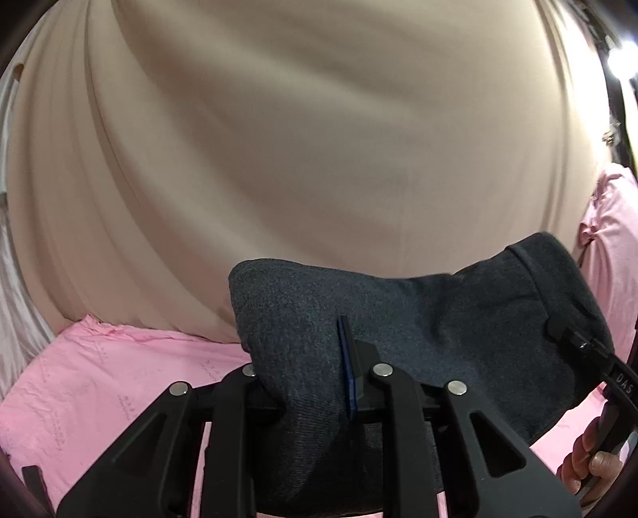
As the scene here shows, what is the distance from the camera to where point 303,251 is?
343mm

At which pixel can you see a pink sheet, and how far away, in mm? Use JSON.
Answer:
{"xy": [119, 378], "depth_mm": 366}

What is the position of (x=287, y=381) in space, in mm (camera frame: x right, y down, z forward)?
(-10, 41, 76)

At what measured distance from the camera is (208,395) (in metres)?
0.071

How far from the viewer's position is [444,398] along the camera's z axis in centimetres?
6.4

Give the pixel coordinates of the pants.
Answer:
[438, 318]

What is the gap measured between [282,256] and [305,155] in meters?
0.146

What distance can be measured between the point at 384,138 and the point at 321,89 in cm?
9.2

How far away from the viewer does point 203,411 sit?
65mm

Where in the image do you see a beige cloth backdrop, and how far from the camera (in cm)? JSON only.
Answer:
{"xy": [299, 139], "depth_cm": 25.4}

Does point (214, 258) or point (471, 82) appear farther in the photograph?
point (214, 258)

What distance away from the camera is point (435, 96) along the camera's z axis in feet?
0.739

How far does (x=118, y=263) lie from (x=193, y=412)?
19.30 inches

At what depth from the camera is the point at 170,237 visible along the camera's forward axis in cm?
33.5

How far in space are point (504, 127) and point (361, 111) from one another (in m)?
0.232

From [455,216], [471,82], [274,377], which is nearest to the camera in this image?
[274,377]

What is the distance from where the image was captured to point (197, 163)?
27.2 cm

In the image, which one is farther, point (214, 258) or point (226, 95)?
point (214, 258)

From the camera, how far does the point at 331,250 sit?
34.4 centimetres

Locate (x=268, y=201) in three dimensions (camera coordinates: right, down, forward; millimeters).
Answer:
(-60, -75, 299)
